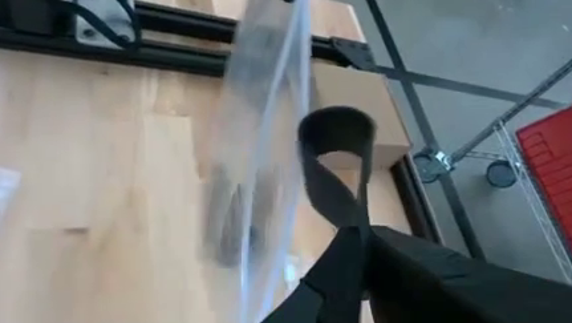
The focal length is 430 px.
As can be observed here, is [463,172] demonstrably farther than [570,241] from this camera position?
Yes

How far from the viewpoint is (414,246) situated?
8.5cm

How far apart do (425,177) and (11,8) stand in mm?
1381

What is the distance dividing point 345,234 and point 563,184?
51.09 inches

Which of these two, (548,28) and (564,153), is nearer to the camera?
(564,153)

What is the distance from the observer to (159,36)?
47.0cm

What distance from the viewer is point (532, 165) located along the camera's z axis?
3.990ft

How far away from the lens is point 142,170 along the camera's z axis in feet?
1.261

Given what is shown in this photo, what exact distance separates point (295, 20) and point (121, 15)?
347 mm

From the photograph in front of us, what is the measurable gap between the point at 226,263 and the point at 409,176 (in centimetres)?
23.8

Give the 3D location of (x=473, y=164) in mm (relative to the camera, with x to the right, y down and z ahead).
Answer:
(805, 11, 1788)

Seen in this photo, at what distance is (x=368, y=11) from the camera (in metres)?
2.200

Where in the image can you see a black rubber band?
(336, 146)

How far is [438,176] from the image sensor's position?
152.2 cm

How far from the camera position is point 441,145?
1.799 m

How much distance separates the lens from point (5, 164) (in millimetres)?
343

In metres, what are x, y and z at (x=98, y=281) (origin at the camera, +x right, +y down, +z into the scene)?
(-0.136, 0.088, 0.323)

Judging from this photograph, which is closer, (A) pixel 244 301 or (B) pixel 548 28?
(A) pixel 244 301
